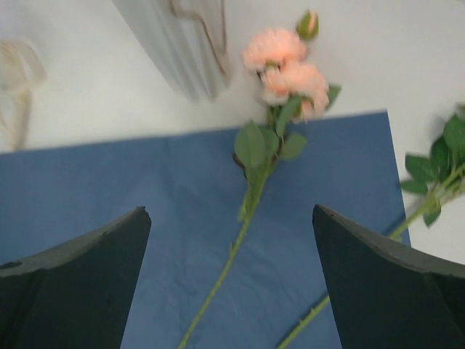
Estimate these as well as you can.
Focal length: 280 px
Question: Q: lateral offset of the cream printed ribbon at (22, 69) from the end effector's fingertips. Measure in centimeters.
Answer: 28.6 left

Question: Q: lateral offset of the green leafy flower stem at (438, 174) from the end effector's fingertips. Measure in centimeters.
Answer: 23.6 right

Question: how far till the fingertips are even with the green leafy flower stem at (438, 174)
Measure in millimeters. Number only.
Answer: 127

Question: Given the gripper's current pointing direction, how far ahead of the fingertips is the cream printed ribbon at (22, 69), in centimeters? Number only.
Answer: 27.5

